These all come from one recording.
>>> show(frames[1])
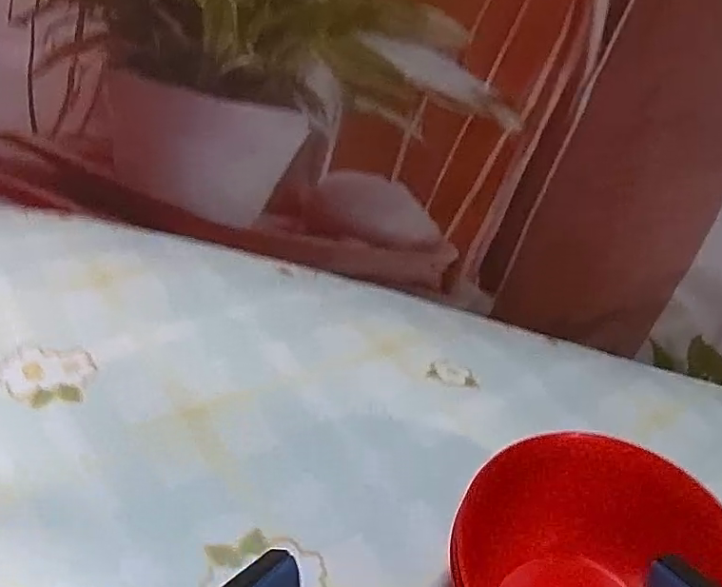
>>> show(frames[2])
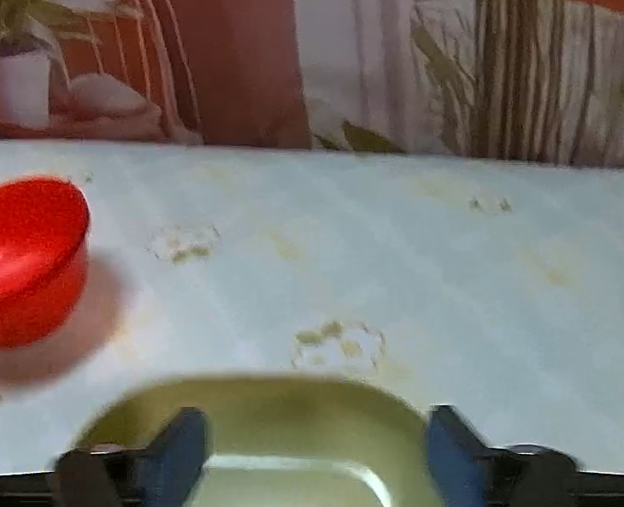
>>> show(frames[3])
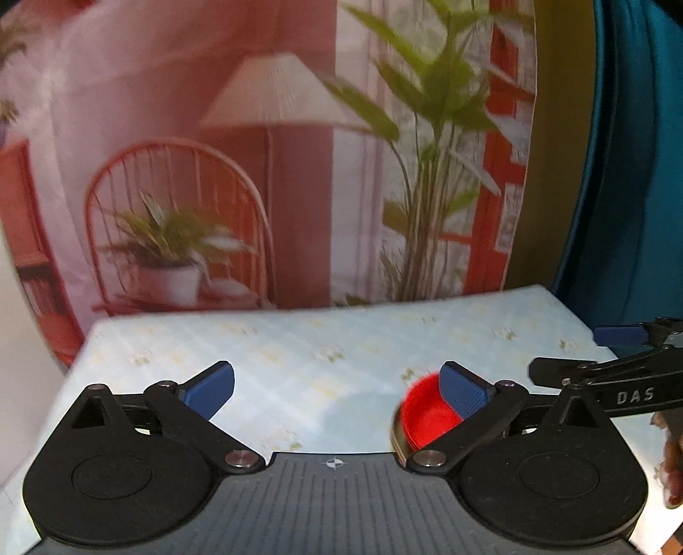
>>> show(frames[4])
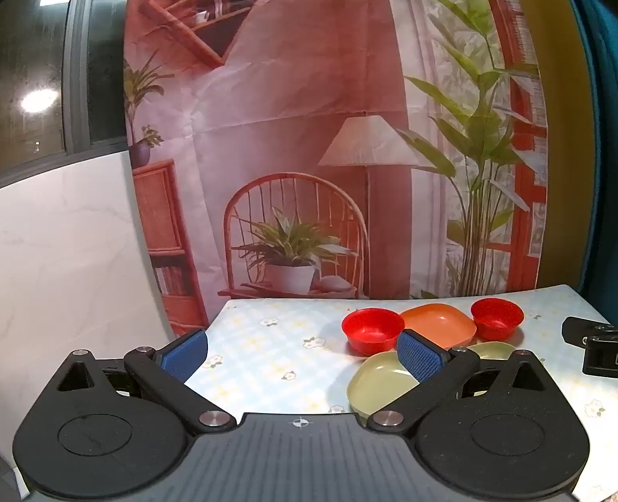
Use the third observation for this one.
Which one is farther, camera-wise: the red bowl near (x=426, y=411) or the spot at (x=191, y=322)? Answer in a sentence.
It's the spot at (x=191, y=322).
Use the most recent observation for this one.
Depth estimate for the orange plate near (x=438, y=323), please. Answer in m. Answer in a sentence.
The camera is 0.574 m from the orange plate near (x=438, y=323).
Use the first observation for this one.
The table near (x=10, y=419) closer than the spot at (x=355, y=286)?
Yes
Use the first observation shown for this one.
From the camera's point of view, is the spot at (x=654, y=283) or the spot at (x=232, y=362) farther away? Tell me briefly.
Probably the spot at (x=654, y=283).
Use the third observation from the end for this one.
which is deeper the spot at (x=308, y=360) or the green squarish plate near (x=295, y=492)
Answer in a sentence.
The spot at (x=308, y=360) is the more distant one.
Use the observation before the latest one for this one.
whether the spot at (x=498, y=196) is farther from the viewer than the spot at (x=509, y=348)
Yes
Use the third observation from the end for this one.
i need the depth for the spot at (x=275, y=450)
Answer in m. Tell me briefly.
Approximately 0.265 m.
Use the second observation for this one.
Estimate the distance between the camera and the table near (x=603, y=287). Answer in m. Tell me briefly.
Approximately 0.334 m.
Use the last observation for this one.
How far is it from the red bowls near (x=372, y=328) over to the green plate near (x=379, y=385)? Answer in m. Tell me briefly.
roughly 0.149 m
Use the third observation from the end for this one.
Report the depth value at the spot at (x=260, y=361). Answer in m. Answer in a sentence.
Its depth is about 0.327 m.
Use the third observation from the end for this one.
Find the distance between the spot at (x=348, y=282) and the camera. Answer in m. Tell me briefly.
0.365 m from the camera.
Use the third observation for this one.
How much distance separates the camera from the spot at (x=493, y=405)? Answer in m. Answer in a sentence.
The camera is 0.081 m from the spot at (x=493, y=405).
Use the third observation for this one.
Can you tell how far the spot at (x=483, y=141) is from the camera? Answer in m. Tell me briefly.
Roughly 0.513 m.
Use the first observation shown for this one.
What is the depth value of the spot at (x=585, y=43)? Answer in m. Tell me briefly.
0.377 m, roughly.
